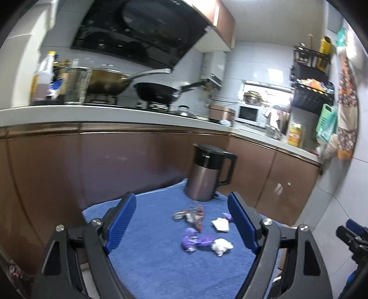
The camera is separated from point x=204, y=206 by 581 mm.
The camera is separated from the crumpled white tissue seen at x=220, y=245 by 340 mm.
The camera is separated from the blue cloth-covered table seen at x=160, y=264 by 275 mm.
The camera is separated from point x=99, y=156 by 408 mm.
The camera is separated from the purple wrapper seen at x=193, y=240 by 342 mm.
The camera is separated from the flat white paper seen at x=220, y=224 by 452 mm.
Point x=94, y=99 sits 578 mm from the camera.
